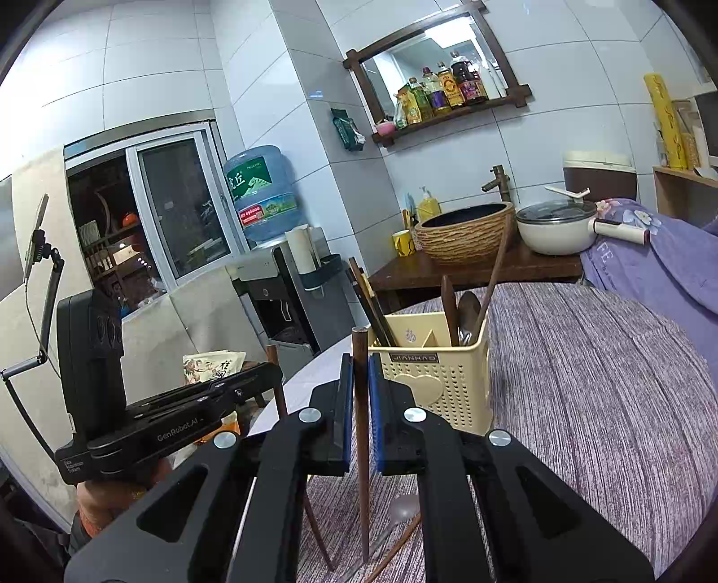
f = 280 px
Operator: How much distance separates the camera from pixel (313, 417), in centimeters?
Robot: 7.8 cm, roughly.
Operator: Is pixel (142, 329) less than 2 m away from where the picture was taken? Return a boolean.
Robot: true
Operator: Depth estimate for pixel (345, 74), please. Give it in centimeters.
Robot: 109.7 cm, roughly.
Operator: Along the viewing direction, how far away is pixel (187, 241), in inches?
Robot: Roughly 42.2 in from the viewpoint.
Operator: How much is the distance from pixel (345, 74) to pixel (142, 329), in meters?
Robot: It's about 1.503 m.
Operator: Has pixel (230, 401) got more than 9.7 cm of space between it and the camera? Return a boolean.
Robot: true
